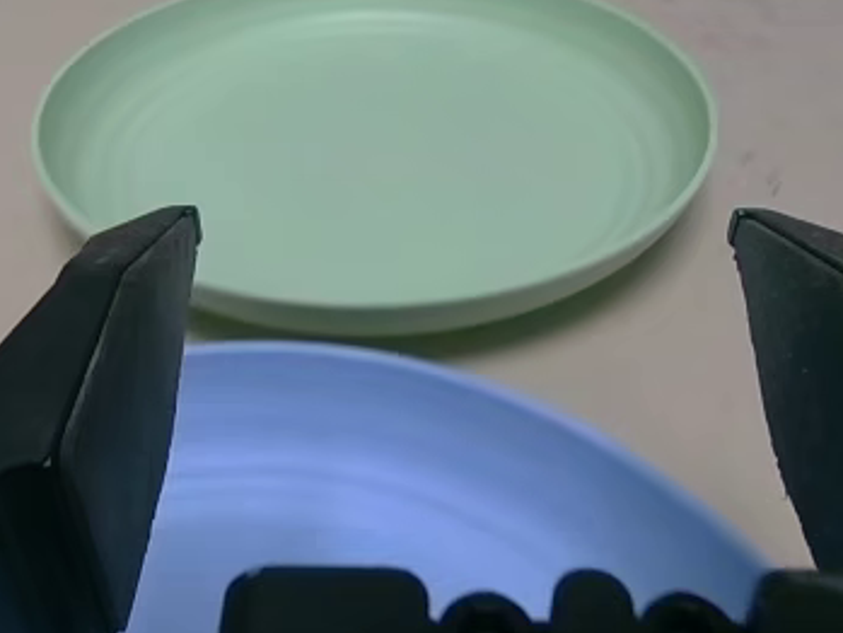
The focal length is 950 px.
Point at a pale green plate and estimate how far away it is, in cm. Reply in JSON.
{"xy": [411, 146], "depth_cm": 28.7}
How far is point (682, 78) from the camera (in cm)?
28.1
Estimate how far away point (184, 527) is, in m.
0.17
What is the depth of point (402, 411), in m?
0.18
